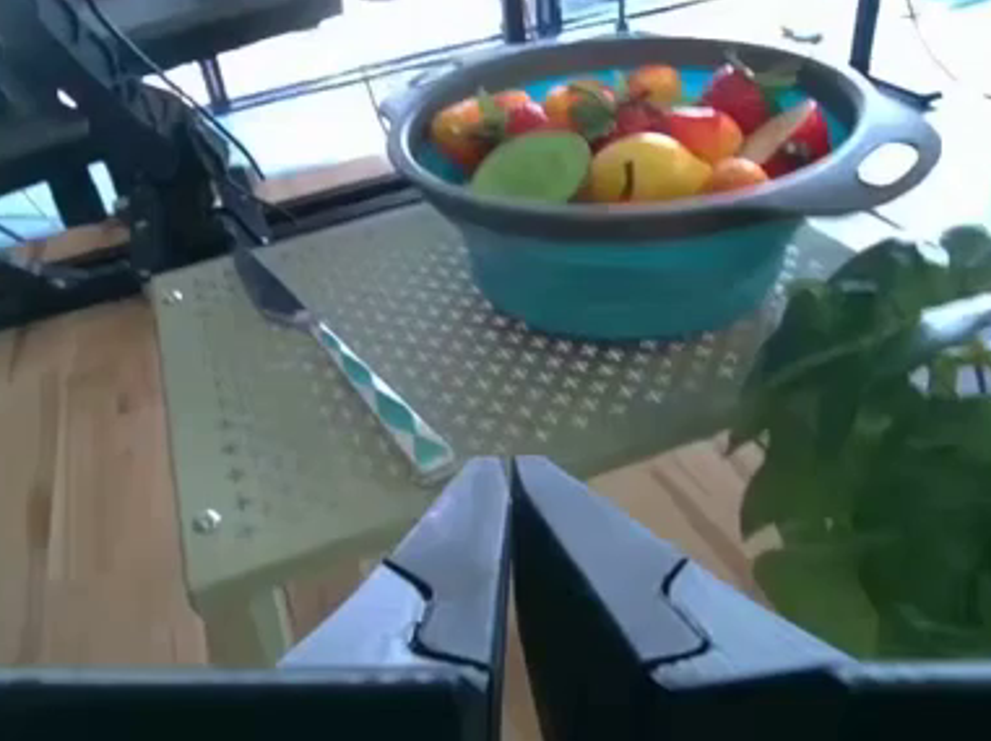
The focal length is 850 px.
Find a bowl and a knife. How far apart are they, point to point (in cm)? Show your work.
Bowl: pixel (596, 271), depth ≈ 30.8 cm
Knife: pixel (425, 445), depth ≈ 30.4 cm
Offset in the image plane ≈ 8.9 cm
Depth offset = 30.8 - 30.4 = 0.4 cm
Total distance = √(offset in the image plane² + depth offset²) = √(8.9² + 0.4²) = 8.9 cm
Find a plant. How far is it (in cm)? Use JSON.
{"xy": [979, 544], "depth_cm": 21.6}
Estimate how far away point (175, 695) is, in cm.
3.4
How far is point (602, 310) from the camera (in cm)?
32.8
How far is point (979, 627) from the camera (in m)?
0.214
